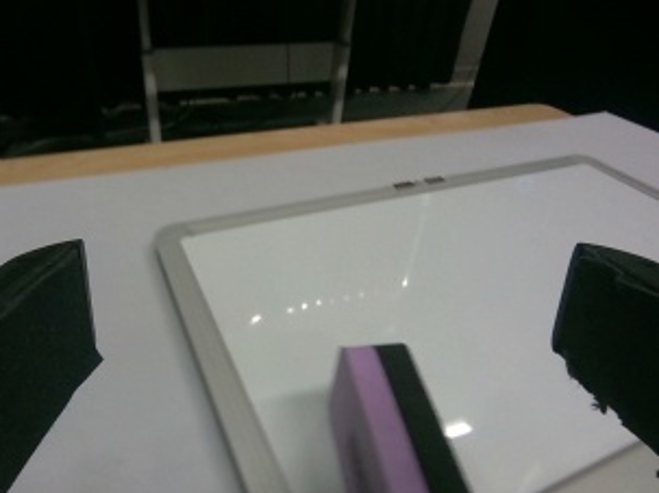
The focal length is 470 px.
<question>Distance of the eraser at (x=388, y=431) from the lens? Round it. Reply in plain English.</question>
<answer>I'd say 0.17 m.</answer>
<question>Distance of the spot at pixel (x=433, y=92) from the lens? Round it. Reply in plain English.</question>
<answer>I'd say 2.55 m.</answer>
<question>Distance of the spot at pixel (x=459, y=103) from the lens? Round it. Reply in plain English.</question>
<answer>I'd say 2.57 m.</answer>
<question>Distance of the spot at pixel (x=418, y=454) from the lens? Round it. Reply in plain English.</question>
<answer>I'd say 0.16 m.</answer>
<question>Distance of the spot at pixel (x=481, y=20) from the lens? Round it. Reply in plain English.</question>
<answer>I'd say 2.50 m.</answer>
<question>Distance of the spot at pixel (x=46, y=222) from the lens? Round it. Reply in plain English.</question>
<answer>I'd say 0.33 m.</answer>
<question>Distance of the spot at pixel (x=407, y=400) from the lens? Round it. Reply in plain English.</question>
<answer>0.18 m.</answer>
